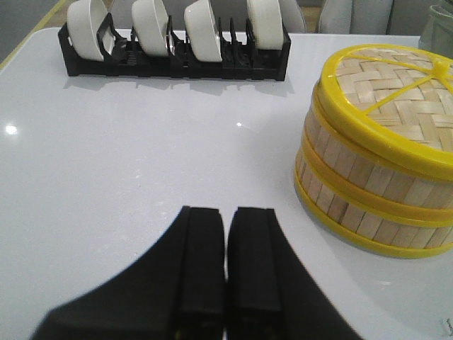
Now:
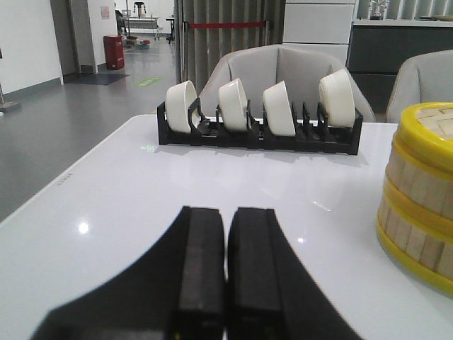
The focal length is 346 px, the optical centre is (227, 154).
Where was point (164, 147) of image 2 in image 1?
[75, 80]
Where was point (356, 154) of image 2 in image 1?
[283, 79]
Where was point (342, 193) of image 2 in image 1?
[267, 131]
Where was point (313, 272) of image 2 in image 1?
hidden
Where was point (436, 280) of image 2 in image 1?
[340, 230]
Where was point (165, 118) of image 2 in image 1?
[71, 44]
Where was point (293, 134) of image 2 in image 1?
[220, 60]
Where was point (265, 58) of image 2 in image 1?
out of view
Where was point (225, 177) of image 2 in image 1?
[147, 119]
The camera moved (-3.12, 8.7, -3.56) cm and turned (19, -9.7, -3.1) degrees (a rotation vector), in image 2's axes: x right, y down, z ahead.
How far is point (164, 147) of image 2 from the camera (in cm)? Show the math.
In image 1: (75, 80)
Lens distortion: small
With the camera's turn undone = (75, 80) rotated by (-19, 9.7, 3.1) degrees = (144, 191)
Disparity in y = 191 - 147 = 44 px
Pixels from centre = 191 - 154 = 37 px
Depth = (focal length * move down - pixels from centre * move ahead) / disparity = (346 * 8.7 - 37 * (-3.56)) / 44 = (3010.2 - (-131.72)) / 44 = 3141.92 / 44 = 71.4 cm
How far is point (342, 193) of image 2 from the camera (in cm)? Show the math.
In image 1: (267, 131)
Lens distortion: small
With the camera's turn undone = (267, 131) rotated by (-19, 9.7, 3.1) degrees = (329, 254)
Disparity in y = 254 - 193 = 61 px
Pixels from centre = 254 - 154 = 100 px
Depth = (focal length * move down - pixels from centre * move ahead) / disparity = (346 * 8.7 - 100 * (-3.56)) / 61 = (3010.2 - (-356)) / 61 = 3366.2 / 61 = 55.2 cm
